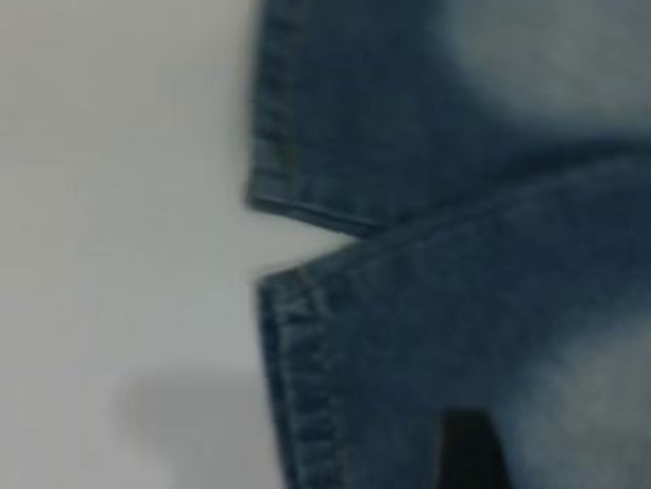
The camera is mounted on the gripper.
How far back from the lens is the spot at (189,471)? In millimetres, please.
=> 286 millimetres
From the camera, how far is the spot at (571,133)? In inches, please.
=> 12.8 inches
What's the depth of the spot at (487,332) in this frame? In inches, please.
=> 12.0 inches
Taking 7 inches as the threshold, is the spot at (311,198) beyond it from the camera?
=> Yes
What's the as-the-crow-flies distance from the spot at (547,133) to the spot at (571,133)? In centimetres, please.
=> 0.9 centimetres
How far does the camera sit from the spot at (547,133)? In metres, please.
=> 0.324 metres
